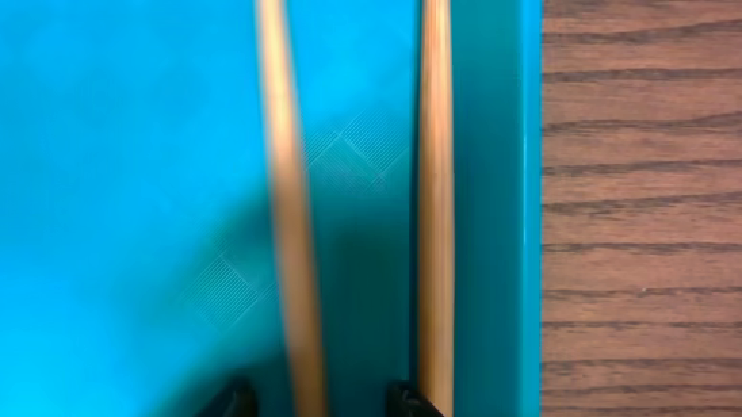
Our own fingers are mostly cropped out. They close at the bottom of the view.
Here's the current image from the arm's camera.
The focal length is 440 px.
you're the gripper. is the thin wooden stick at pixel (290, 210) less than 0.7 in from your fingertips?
No
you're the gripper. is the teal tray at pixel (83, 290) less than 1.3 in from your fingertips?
No
